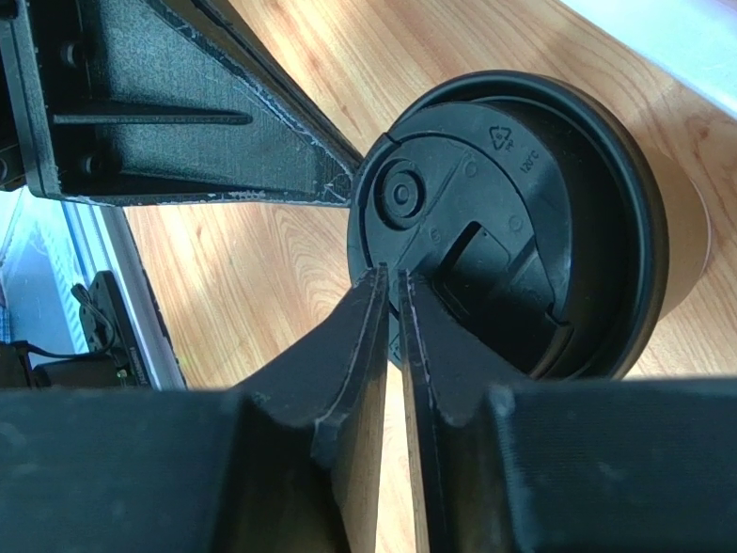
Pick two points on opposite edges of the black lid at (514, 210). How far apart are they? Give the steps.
Actual size ≈ 7.6 cm
Edge pixels: (381, 137), (663, 292)
Size in the image = sqrt((663 - 381)^2 + (292 - 137)^2) = 322 px
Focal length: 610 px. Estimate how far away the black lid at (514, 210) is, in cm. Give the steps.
Depth = focal length * actual size / size in the image = 610 * 7.6 / 322 = 14.4 cm
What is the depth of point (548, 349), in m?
0.122
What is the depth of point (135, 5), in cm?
15.1
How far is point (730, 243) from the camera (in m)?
0.198
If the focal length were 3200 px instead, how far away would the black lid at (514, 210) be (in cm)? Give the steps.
Depth = focal length * actual size / size in the image = 3200 * 7.6 / 322 = 75.5 cm
